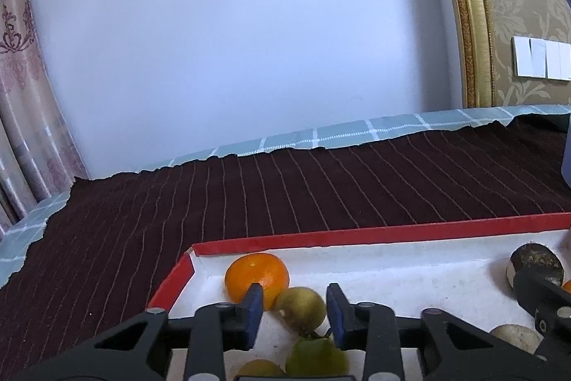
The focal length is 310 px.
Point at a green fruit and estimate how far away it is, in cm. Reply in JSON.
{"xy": [317, 356], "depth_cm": 14.0}
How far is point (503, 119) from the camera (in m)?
0.410
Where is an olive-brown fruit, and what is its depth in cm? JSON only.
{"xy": [301, 307], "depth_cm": 17.9}
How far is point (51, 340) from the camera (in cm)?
21.0
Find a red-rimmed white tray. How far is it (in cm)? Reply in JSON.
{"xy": [380, 236], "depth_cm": 20.4}
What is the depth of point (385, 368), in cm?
6.5
